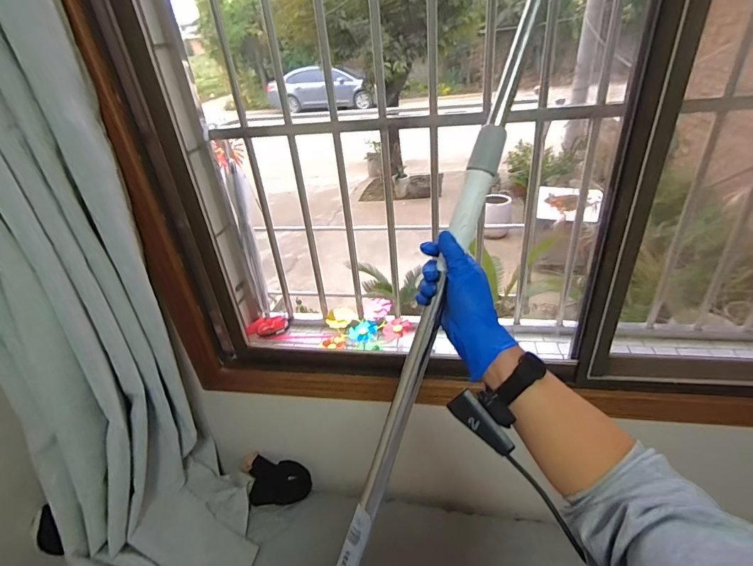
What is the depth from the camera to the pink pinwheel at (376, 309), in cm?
136.4
